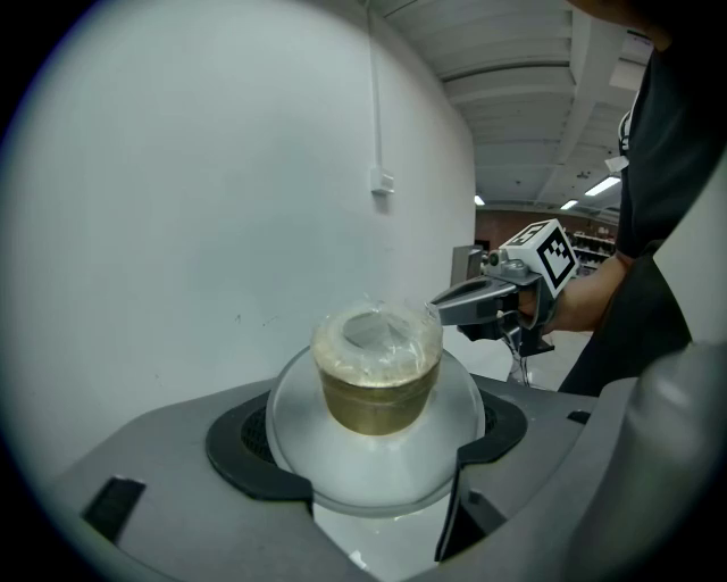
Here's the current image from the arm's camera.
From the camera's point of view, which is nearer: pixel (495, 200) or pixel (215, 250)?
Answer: pixel (215, 250)
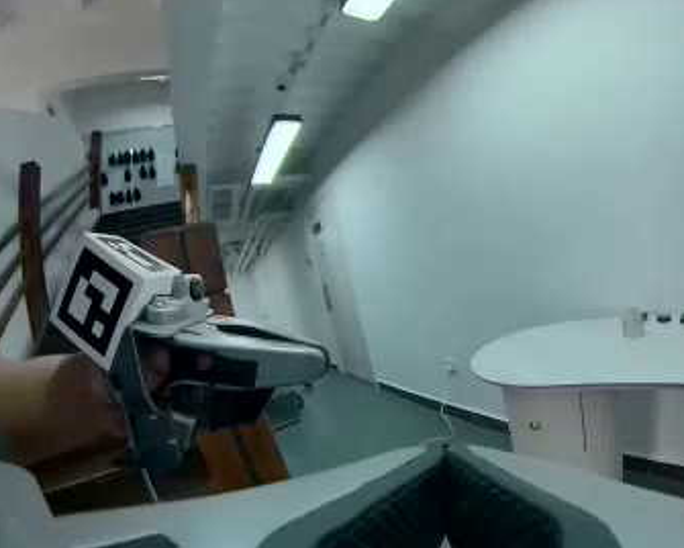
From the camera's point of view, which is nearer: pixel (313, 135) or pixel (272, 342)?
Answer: pixel (272, 342)
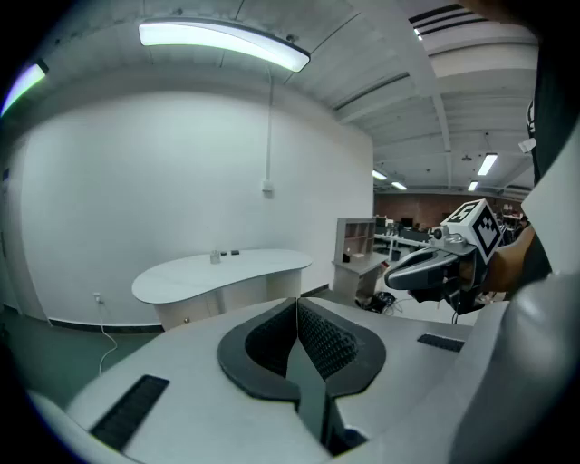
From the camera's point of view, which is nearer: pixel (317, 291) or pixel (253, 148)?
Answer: pixel (253, 148)
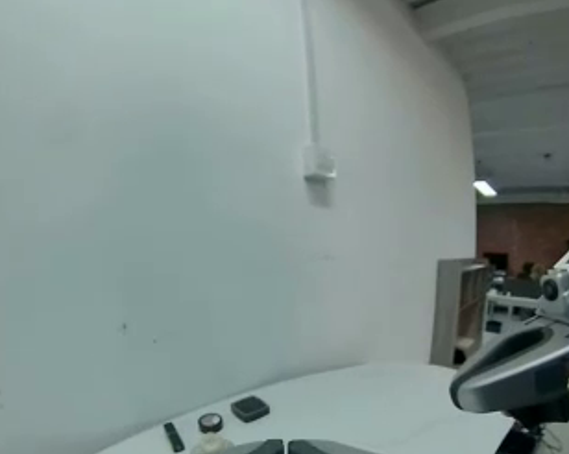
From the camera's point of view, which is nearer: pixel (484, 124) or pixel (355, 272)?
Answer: pixel (355, 272)
